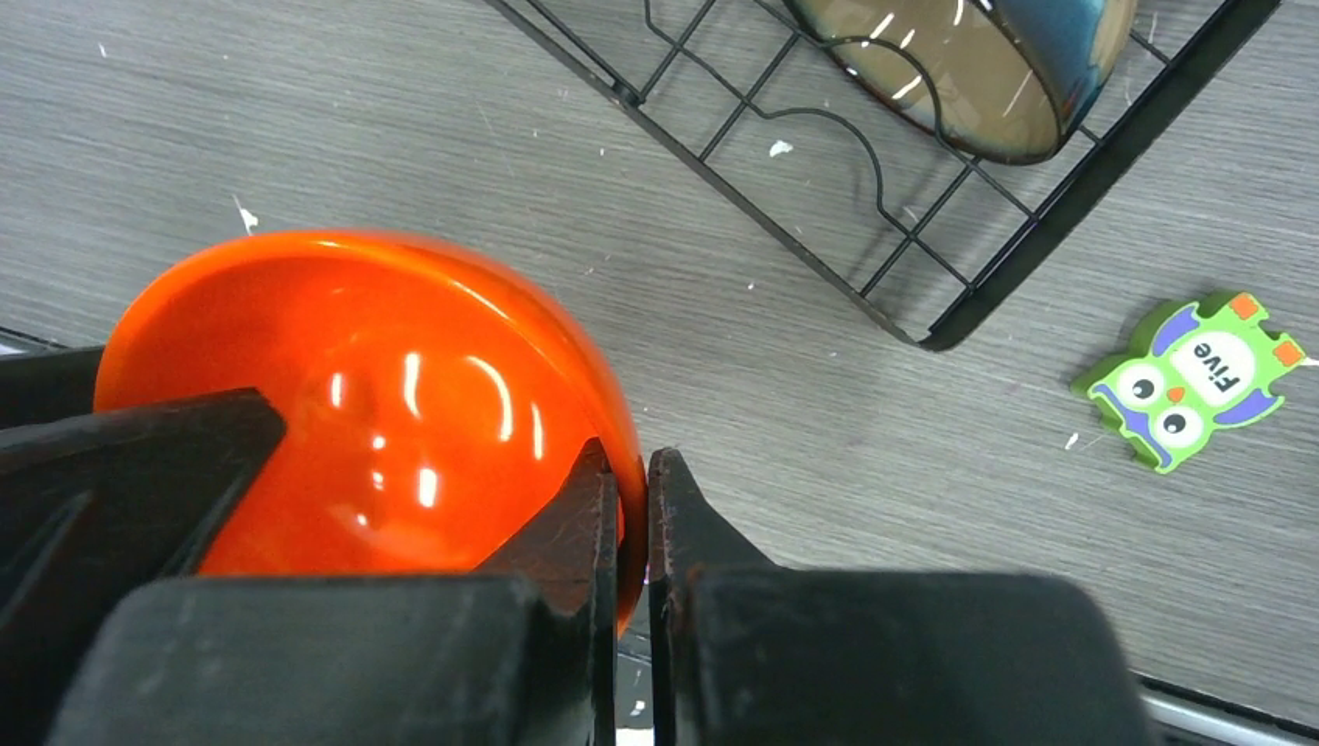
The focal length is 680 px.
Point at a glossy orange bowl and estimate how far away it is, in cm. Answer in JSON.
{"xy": [437, 381], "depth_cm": 15.9}
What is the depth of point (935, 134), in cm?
27.5
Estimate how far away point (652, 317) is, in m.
0.325
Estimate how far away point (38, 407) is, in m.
0.143
